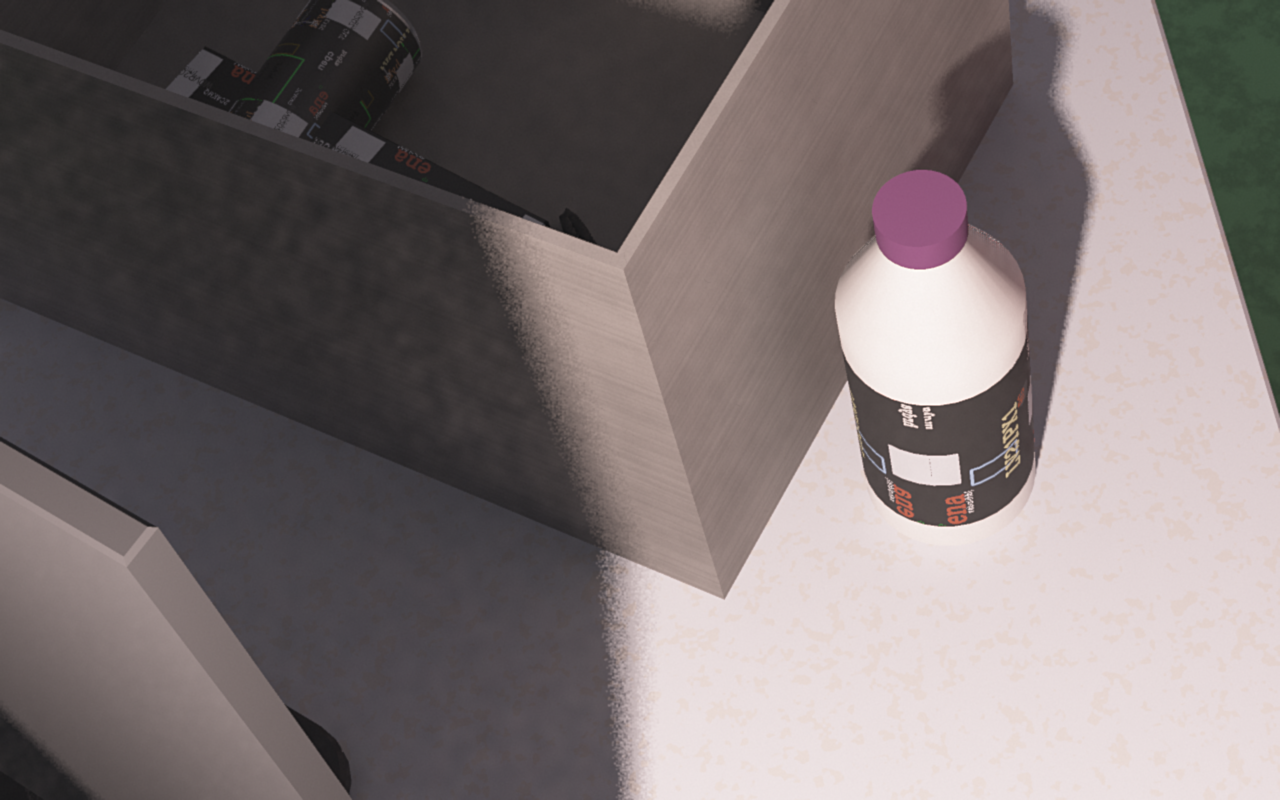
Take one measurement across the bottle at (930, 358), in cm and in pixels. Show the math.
Real size ≈ 6.2 cm
Endpoints: (846, 372), (1028, 342)
Size in pixels = √((1028 - 846)² + (372 - 342)²) = 184 px
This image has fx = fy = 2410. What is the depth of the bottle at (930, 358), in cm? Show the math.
Depth = focal length × real size / size in pixels = 2410 × 6.2 / 184 = 81.2 cm
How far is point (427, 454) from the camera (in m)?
0.93
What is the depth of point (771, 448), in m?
0.89
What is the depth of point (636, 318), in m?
0.73
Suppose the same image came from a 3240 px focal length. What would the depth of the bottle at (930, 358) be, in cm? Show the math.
Depth = focal length × real size / size in pixels = 3240 × 6.2 / 184 = 109.2 cm
